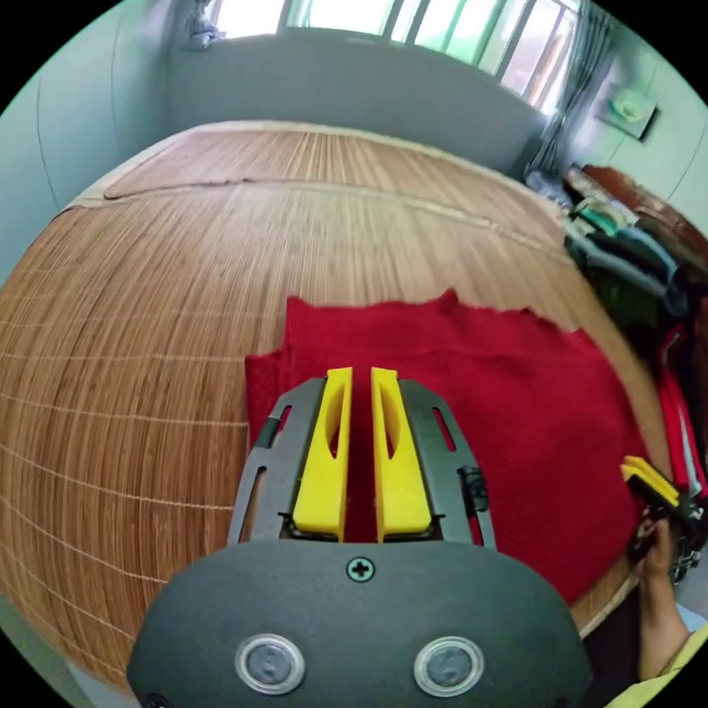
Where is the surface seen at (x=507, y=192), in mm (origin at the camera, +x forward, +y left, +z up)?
(991, -784, 859)

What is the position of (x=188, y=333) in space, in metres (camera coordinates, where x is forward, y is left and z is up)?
(0.251, 0.191, 0.027)

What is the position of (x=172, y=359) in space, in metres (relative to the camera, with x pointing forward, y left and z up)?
(0.230, 0.199, -0.002)

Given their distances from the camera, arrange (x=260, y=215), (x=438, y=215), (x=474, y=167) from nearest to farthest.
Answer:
(x=260, y=215), (x=438, y=215), (x=474, y=167)

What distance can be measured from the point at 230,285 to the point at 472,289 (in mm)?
379

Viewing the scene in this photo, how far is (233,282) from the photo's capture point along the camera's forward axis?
0.301 m

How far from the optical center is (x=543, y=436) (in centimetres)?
22.0

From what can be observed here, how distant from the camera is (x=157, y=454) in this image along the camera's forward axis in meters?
0.177

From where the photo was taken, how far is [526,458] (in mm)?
202

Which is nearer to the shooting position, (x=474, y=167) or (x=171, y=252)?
(x=171, y=252)

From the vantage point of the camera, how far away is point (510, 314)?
0.346 meters

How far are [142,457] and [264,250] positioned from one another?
0.314 m

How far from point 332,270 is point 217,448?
0.885 feet

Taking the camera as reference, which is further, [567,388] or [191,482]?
[567,388]

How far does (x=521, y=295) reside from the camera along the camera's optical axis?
0.436 m

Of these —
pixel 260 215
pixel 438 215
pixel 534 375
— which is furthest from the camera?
pixel 438 215

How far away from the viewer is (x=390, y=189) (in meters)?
0.569

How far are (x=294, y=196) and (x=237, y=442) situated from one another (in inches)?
18.94

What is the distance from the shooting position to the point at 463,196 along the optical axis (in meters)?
0.695

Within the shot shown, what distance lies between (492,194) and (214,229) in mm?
1052

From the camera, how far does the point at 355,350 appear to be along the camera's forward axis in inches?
9.84

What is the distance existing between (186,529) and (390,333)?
28.3cm
